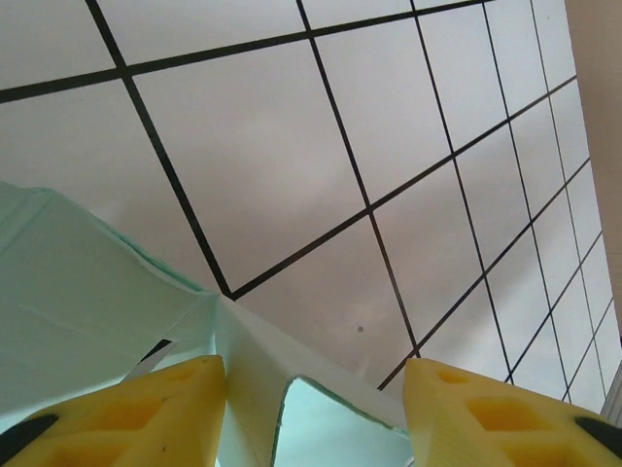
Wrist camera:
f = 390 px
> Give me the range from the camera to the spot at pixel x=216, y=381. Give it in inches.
approximately 3.4 in
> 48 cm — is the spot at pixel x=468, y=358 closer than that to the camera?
yes
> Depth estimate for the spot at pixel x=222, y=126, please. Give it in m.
approximately 0.169 m
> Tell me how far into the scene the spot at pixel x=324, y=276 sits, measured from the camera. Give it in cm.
approximately 20.5 cm
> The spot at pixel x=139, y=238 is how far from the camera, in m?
approximately 0.147 m
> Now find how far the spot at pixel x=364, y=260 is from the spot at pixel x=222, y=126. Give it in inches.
approximately 4.3 in
